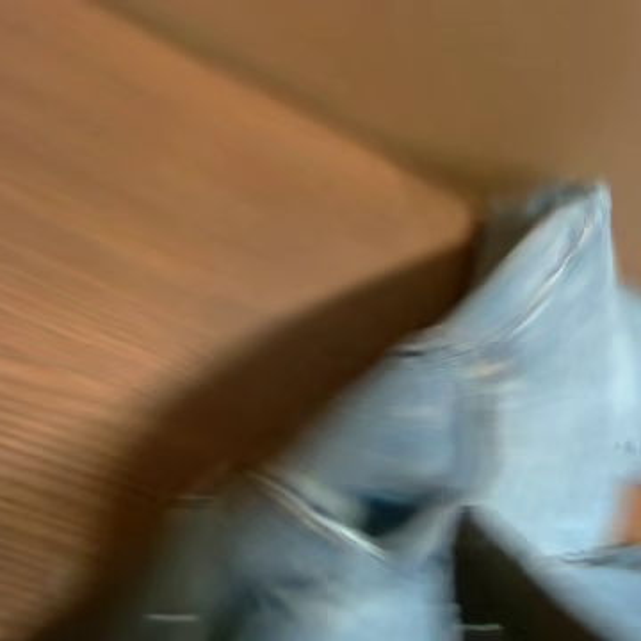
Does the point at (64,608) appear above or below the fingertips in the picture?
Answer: Below
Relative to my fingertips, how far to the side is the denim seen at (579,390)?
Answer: Right: 18.6 centimeters
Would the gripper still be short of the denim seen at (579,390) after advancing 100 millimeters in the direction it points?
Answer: Yes
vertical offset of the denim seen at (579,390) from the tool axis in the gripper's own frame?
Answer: Down: 16.2 centimeters
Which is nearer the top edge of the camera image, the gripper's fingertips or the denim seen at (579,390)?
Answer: The denim seen at (579,390)
